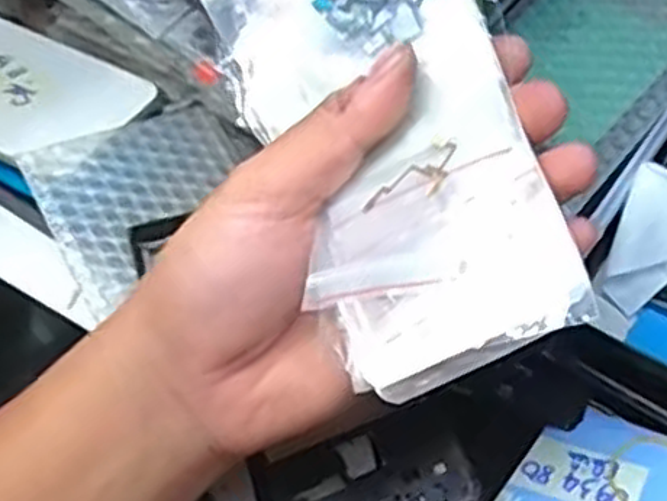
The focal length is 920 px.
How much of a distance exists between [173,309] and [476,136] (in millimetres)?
103

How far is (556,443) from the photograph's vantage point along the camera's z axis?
35.7 centimetres

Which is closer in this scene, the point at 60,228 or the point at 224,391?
the point at 224,391

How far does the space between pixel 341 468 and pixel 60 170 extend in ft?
0.615

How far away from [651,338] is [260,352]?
17.0 cm

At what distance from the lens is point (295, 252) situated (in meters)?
0.279

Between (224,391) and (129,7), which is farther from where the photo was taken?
(129,7)

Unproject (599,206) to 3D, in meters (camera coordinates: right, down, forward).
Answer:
(0.105, -0.017, 0.356)

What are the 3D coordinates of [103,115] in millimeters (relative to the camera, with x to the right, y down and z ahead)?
(-104, -61, 450)

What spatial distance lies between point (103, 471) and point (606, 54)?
0.846ft

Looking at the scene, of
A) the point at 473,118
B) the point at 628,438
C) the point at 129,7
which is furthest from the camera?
the point at 129,7

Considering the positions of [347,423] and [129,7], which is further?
[129,7]

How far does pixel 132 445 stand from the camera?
0.290 m

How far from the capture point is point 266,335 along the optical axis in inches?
11.21

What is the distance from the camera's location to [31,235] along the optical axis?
482 millimetres

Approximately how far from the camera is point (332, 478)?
0.350m

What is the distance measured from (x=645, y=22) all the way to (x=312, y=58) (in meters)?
0.167

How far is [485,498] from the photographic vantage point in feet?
1.159

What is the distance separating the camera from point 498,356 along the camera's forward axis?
280 mm

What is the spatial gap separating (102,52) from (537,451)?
0.954 ft

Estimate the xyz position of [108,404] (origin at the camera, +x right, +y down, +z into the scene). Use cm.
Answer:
(-6.8, 4.8, 29.0)

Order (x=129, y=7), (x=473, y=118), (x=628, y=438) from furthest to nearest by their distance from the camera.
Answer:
1. (x=129, y=7)
2. (x=628, y=438)
3. (x=473, y=118)

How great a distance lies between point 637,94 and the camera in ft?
1.217
